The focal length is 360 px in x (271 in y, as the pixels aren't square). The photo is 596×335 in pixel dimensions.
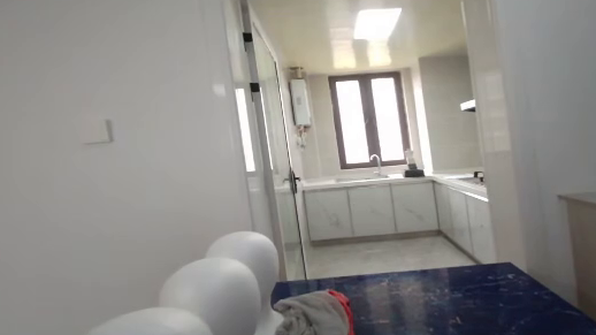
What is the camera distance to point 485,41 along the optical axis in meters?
1.088

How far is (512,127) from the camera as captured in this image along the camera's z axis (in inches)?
41.32

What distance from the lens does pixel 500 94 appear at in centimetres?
105.5

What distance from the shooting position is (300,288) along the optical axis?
1224mm

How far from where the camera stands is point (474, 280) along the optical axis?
0.992 meters

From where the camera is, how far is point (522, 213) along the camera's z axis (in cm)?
114.0

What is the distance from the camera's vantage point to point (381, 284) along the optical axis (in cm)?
105.8

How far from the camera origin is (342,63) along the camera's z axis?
4.226 m

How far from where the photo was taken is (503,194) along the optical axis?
1.197 m
